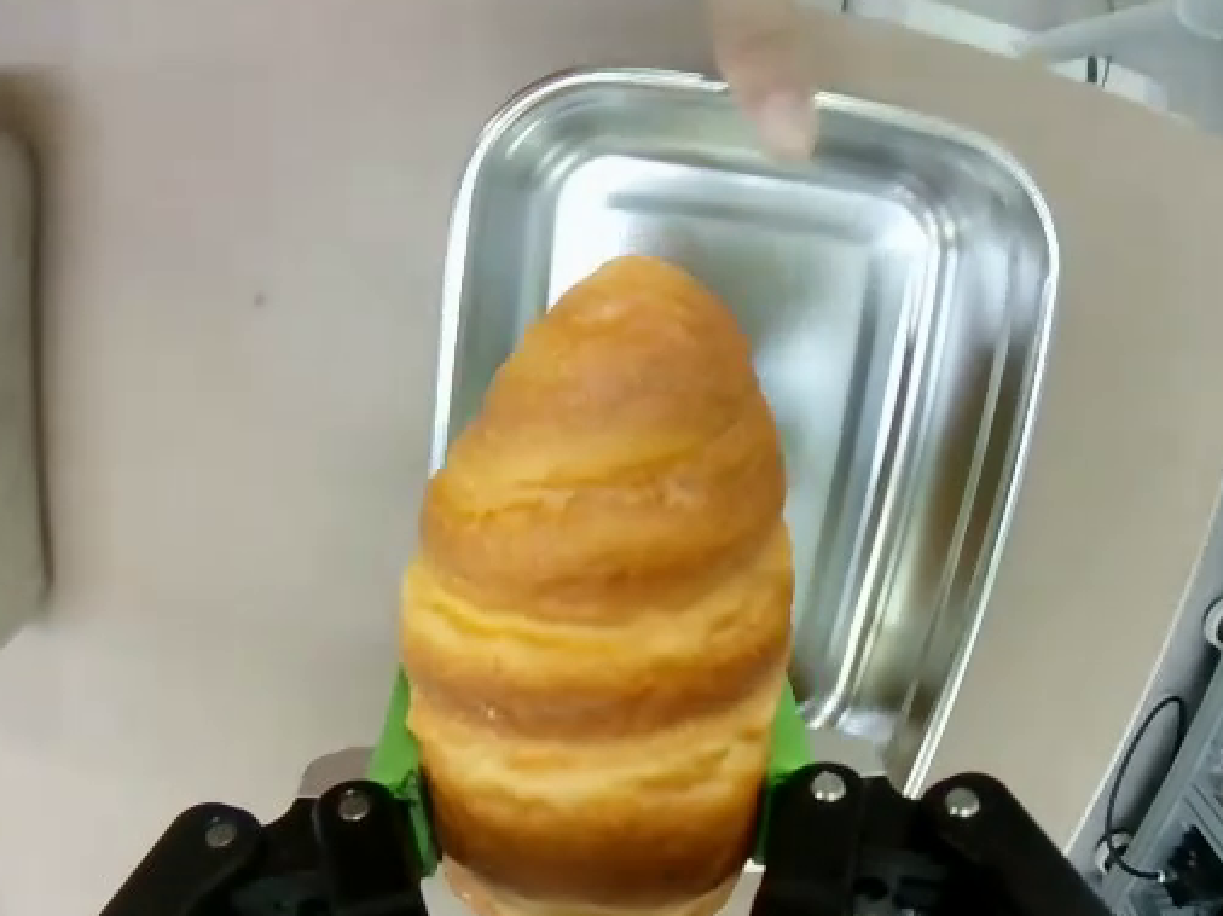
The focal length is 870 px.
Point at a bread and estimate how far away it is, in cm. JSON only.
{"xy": [600, 574], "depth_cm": 10.4}
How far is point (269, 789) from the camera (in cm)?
28.5
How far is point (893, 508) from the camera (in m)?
0.230
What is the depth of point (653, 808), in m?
0.108
